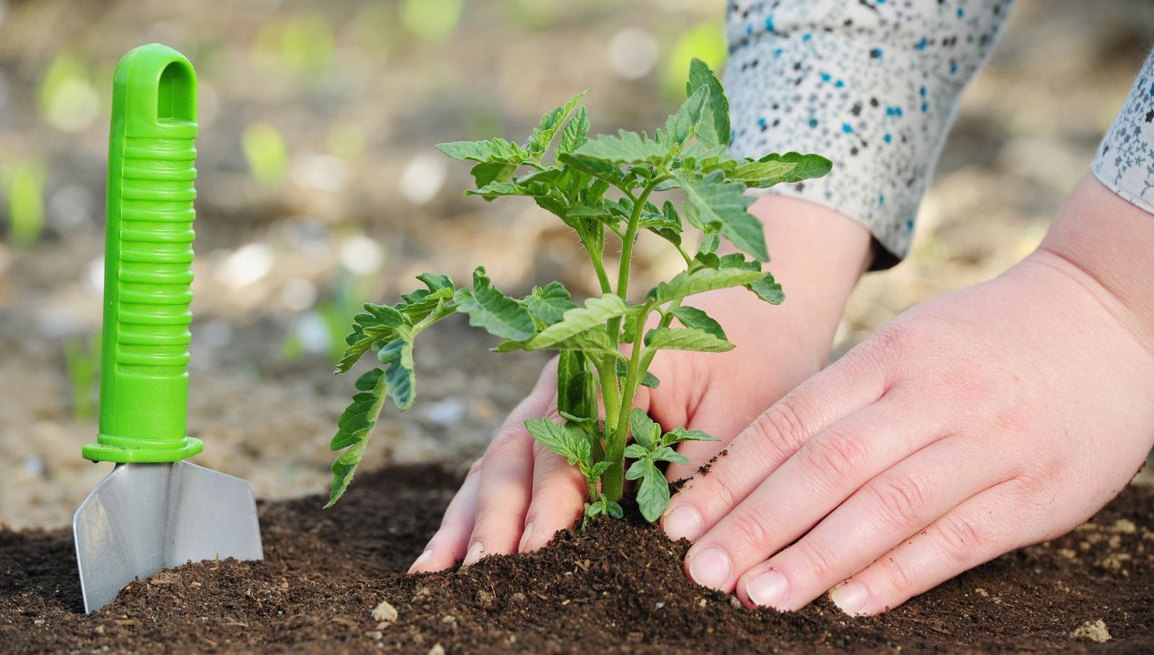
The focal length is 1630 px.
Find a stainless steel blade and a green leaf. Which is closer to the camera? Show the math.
Stainless steel blade: at (161, 525), depth ≈ 59.6 cm
Green leaf: at (356, 430), depth ≈ 53.2 cm
Compare the depths: 53.2 < 59.6
Answer: green leaf
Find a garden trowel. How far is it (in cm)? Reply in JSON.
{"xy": [151, 349], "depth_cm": 57.6}
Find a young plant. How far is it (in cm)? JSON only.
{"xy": [605, 319], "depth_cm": 51.3}
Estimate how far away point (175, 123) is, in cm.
57.0
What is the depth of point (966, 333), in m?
0.600
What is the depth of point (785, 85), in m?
0.711
